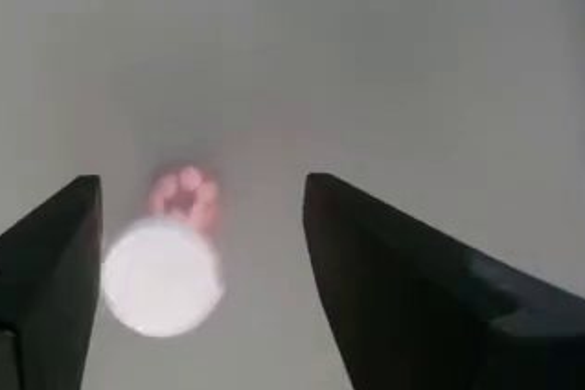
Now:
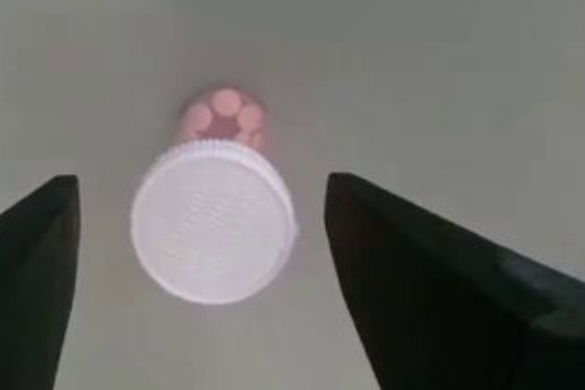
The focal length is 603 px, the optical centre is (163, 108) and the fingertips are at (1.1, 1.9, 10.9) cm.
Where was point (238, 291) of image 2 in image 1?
[180, 327]
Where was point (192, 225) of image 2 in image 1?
[149, 278]
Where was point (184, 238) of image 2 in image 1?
[144, 284]
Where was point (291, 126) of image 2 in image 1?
[239, 198]
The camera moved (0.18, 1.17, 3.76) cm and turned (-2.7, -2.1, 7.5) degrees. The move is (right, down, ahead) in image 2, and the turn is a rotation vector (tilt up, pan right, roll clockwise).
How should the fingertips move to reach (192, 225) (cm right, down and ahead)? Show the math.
Same point in image 1: (149, 278)
Lens distortion: small
With the camera's turn undone = (149, 278) rotated by (2.7, 2.1, -7.5) degrees = (191, 247)
Shift in y = 247 - 225 = 22 px
Pixels from centre = 247 - 108 = 139 px
Depth = (focal length × move down - pixels from centre × move ahead) / shift = (603 × 1.17 - 139 × 3.76) / 22 = (705.51 - 522.64) / 22 = 182.87 / 22 = 8.3 cm
Right of the camera = (x - centre x) × depth / focal length = (192 - 163) × 8.3 / 603 = 0.4 cm
Down from the camera = (y - centre y) × depth / focal length = (225 - 108) × 8.3 / 603 = 1.6 cm
From the fingertips = (right, down, depth) - fingertips = (0.4, 1.6, 8.3) - (1.1, 1.9, 10.9) = (-0.7, -0.3, -2.6) cm
Between the fingers? maybe
